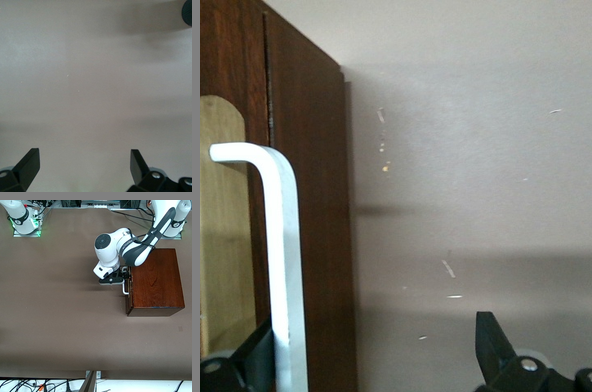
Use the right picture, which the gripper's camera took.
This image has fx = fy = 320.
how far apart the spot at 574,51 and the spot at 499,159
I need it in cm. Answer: 9.2 cm
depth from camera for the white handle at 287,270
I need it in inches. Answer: 5.0 in, roughly.
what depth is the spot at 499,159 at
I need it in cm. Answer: Roughly 24.6 cm.
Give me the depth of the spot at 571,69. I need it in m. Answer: About 0.228 m from the camera.
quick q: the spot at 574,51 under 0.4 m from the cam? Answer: Yes
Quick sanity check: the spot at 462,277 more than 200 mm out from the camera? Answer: Yes
